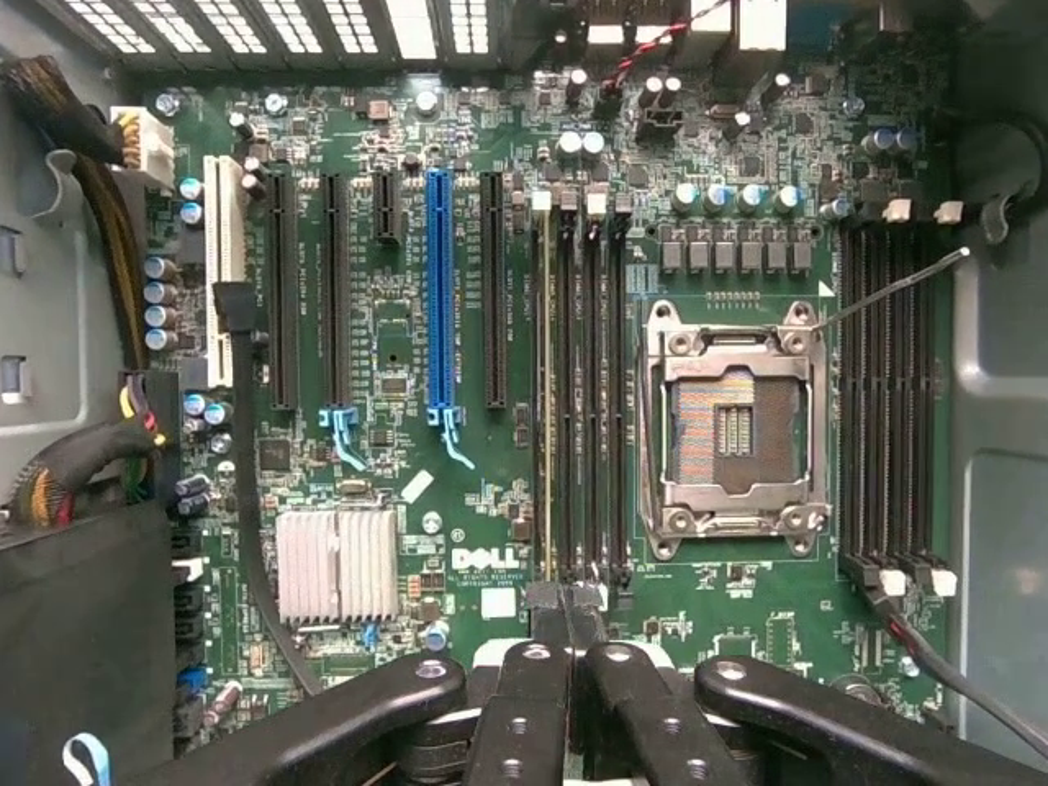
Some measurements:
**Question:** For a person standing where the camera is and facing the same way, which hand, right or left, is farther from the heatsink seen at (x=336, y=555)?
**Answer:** Right.

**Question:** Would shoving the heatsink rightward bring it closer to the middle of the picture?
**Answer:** Yes.

